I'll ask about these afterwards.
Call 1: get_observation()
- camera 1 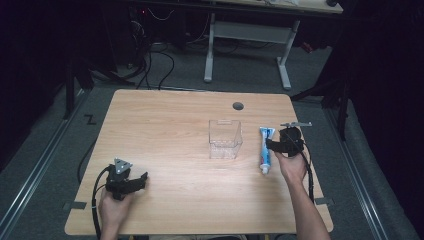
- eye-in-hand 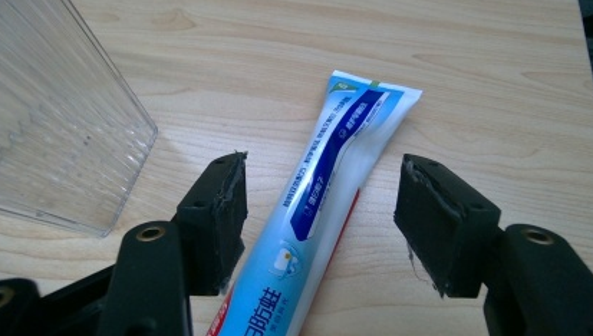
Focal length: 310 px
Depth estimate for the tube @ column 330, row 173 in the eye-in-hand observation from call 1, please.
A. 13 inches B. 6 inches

B

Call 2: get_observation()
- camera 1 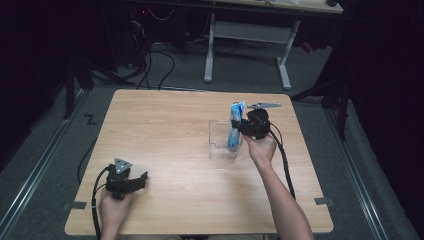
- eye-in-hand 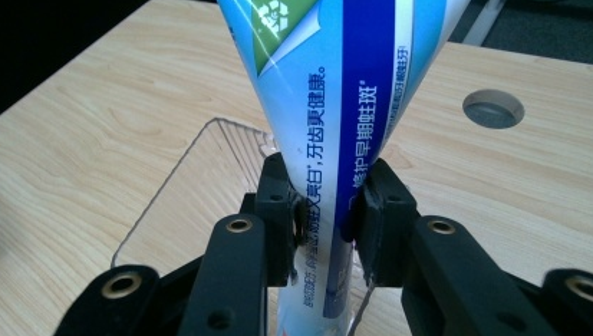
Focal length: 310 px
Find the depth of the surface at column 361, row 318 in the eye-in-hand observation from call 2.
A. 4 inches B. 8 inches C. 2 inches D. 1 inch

B

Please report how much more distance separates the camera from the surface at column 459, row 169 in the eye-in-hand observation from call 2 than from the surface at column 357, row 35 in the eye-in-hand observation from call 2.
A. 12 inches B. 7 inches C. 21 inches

B

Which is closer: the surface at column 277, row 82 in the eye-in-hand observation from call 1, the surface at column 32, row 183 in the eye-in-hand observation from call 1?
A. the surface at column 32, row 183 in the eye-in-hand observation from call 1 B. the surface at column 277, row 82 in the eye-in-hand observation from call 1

A

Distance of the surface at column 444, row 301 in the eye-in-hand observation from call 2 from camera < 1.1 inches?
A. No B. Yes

A

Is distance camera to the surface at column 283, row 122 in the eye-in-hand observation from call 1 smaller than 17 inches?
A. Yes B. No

A

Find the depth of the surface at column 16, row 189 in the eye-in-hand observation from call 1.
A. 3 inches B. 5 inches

B

